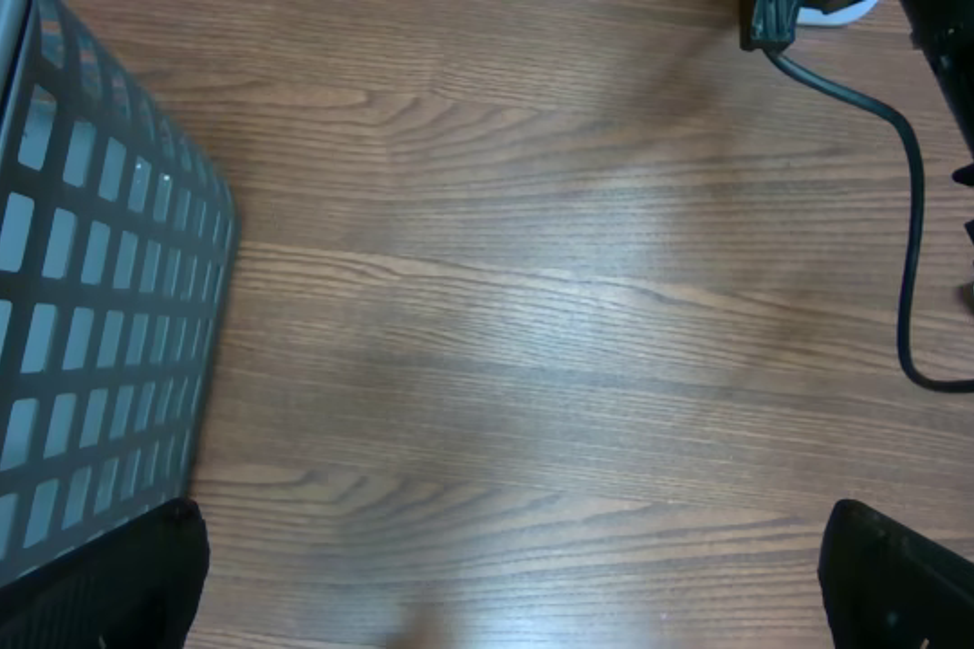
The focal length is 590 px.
How far ahead, along the approach direction, is the grey plastic lattice basket at [82, 217] from the gripper fingers?

6.1in

What is the lateral distance, with direction, from the gripper tips to the grey plastic lattice basket at [82, 217]?

6.5in to the left

